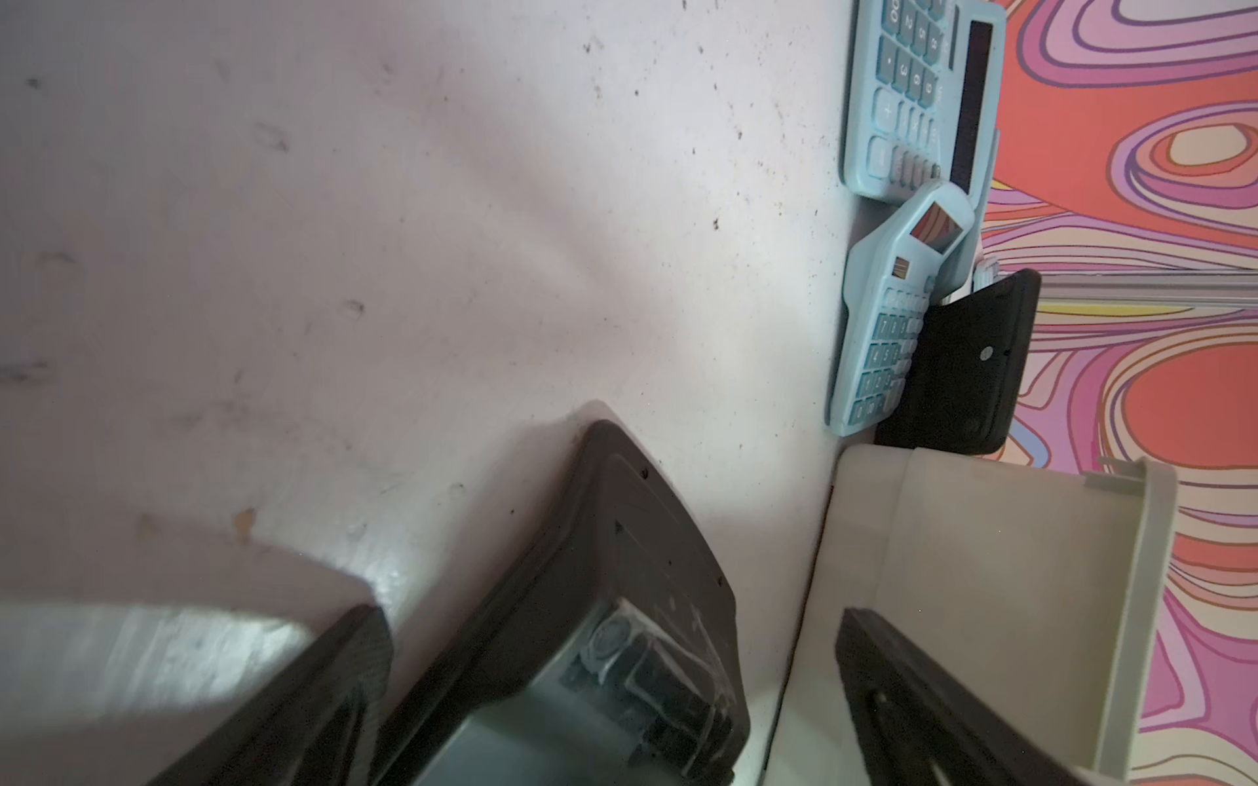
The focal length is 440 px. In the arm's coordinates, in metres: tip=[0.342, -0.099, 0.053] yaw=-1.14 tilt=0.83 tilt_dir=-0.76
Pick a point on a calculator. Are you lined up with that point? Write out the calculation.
Calculator: at (897, 257)
Going straight down, the gripper lands at: (596, 608)
Offset right in the picture: about 0.230 m
Offset up in the picture: about 0.087 m
Picture right, in the arm's axes = (cos(yaw), sin(yaw)) = (cos(-1.14), sin(-1.14)) = (0.418, -0.909)
Picture up, in the arm's axes = (-sin(yaw), cos(yaw)) = (0.909, 0.418)
Move = offset right * picture right + offset up * picture up = 0.230 * (0.418, -0.909) + 0.087 * (0.909, 0.418) = (0.175, -0.173) m
New position = tip + move = (0.342, -0.099) + (0.175, -0.173) = (0.517, -0.272) m
Length of the move = sqrt(0.175^2 + (-0.173)^2) = 0.246 m
Lined up (within 0.02 m)? 0.246 >= 0.02, so no
